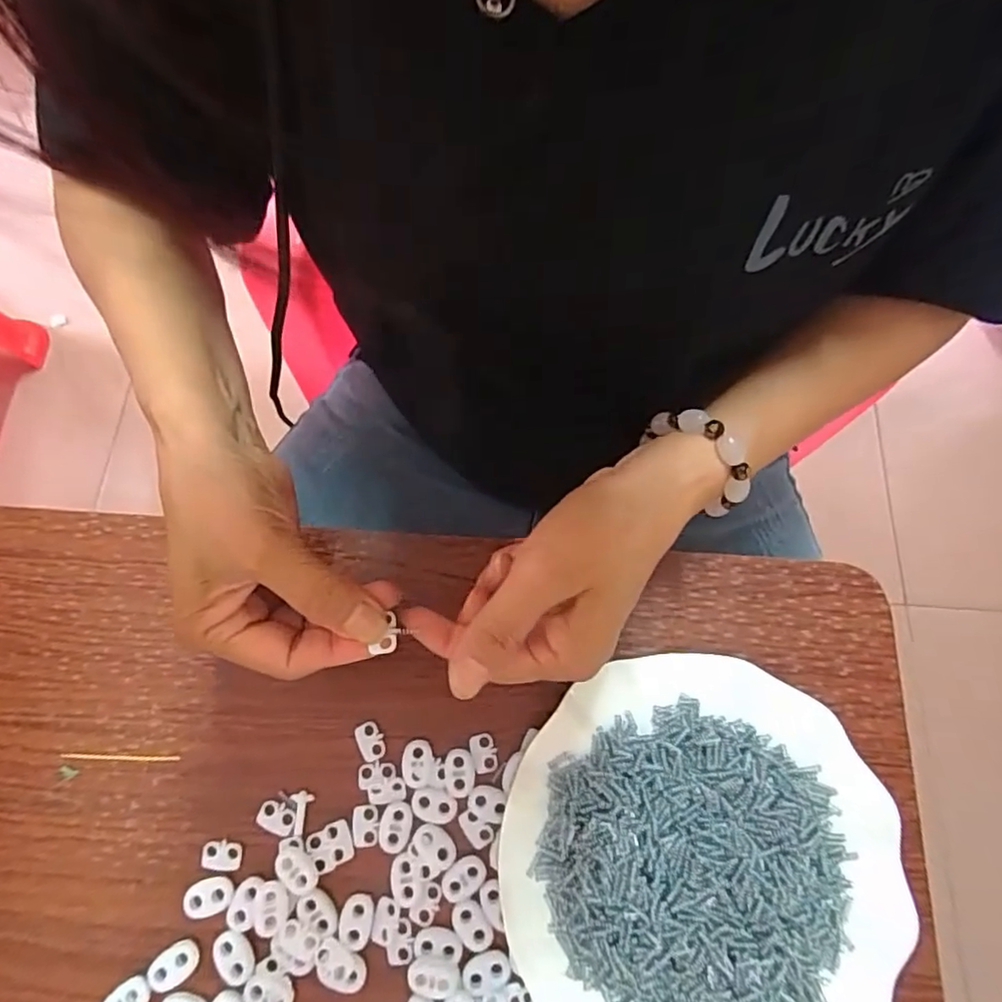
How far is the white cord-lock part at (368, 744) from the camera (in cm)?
31.0
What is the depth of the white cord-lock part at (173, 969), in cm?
27.5
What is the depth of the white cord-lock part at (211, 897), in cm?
28.6
